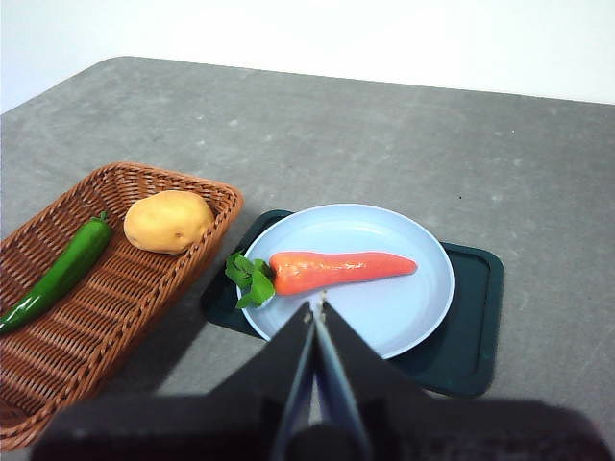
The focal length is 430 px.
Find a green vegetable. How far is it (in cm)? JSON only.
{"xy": [58, 274], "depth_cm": 40.5}
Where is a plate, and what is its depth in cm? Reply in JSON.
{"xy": [384, 318], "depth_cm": 38.5}
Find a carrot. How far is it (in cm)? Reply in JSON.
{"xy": [341, 270], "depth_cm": 39.9}
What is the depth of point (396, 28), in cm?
69.3
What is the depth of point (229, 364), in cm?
37.2
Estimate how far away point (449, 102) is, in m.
0.686
